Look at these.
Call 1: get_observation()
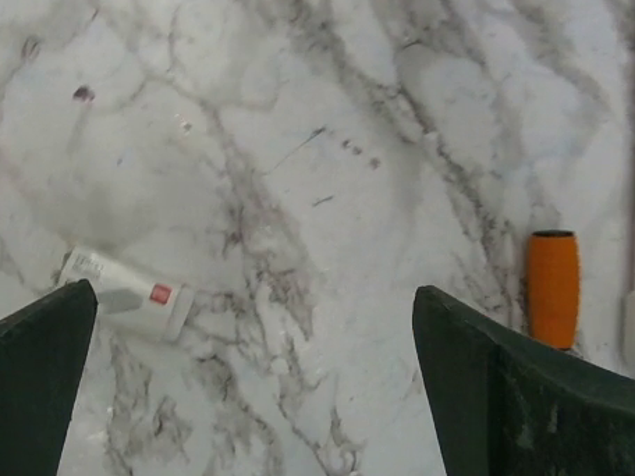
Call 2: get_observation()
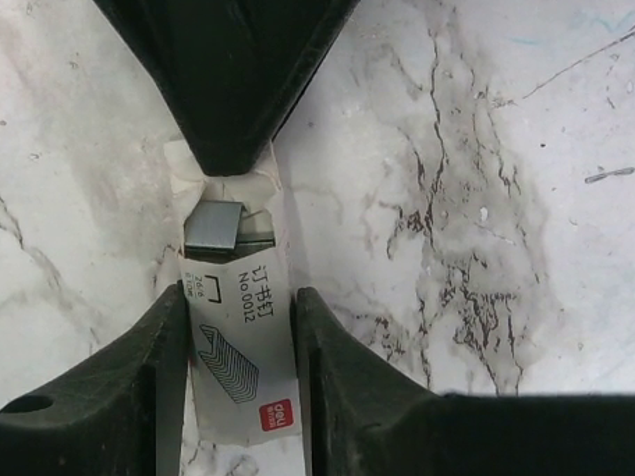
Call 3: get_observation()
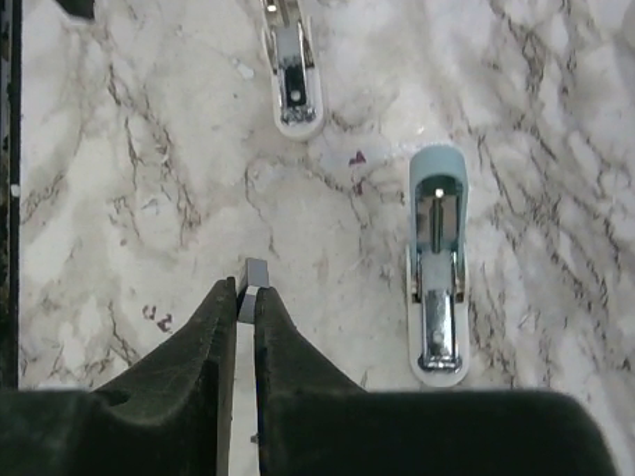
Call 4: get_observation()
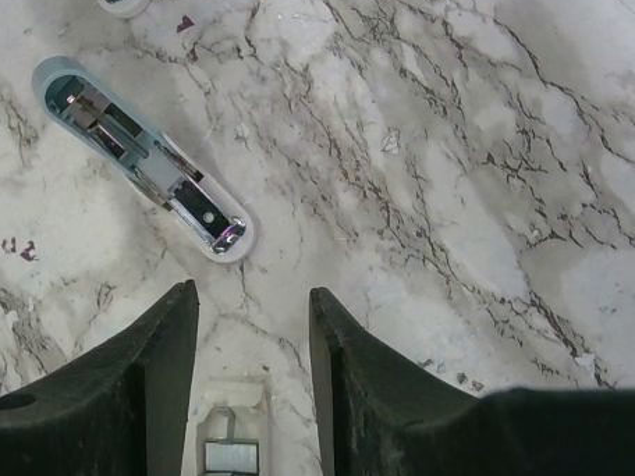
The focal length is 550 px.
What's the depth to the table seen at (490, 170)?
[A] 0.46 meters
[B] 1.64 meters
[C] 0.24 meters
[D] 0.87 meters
[C]
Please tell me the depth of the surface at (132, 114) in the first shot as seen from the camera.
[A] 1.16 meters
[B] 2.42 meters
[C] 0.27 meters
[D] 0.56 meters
[C]
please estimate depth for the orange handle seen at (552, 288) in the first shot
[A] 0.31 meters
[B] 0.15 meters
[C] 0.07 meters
[A]
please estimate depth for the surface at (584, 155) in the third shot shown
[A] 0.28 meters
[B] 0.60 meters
[A]
